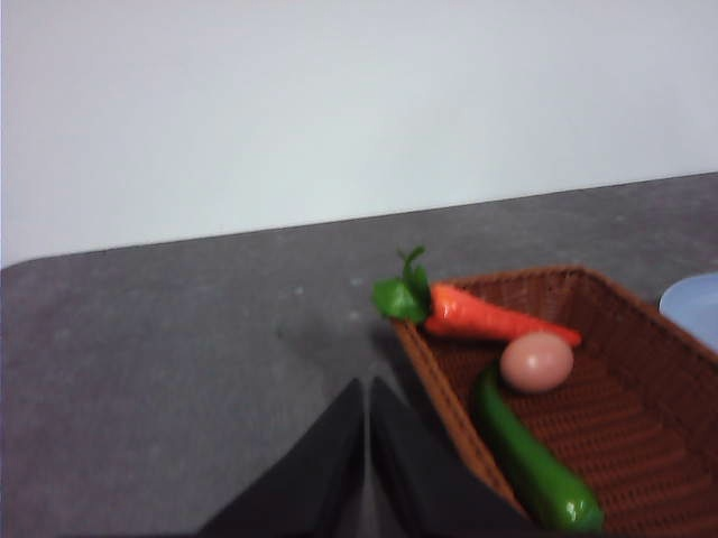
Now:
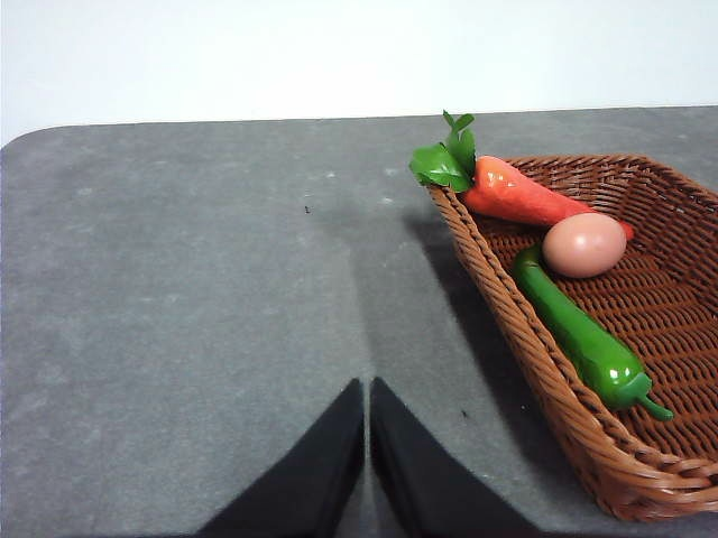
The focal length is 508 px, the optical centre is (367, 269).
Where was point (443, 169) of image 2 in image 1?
[401, 302]
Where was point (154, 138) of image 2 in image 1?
[127, 264]
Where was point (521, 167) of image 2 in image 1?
[473, 287]
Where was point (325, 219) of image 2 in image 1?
[298, 342]
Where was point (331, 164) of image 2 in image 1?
[299, 278]
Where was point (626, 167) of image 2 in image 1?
[567, 277]
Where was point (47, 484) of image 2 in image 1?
out of view
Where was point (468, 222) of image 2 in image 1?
[428, 359]
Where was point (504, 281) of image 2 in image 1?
[464, 428]
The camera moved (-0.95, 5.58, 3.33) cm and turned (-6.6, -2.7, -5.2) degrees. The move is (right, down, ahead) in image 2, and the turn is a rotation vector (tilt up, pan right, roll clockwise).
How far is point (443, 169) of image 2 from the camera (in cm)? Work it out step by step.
Match in image 1: (401, 302)
Lens distortion: small
Corrected for the turn = (401, 302) rotated by (6.6, 2.7, 5.2) degrees = (425, 248)
Parallax in y = 248 - 169 = 79 px
Pixels from centre = 248 - 269 = -21 px
Depth = (focal length * move down - pixels from centre * move ahead) / parallax = (508 * 5.58 - (-21) * 3.33) / 79 = (2834.64 - (-69.93)) / 79 = 2904.57 / 79 = 36.8 cm
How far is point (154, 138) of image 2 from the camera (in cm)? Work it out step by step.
Match in image 1: (127, 264)
Lens distortion: small
Corrected for the turn = (127, 264) rotated by (6.6, 2.7, 5.2) degrees = (157, 185)
Parallax in y = 185 - 138 = 47 px
Pixels from centre = 185 - 269 = -84 px
Depth = (focal length * move down - pixels from centre * move ahead) / parallax = (508 * 5.58 - (-84) * 3.33) / 47 = (2834.64 - (-279.72)) / 47 = 3114.36 / 47 = 66.3 cm
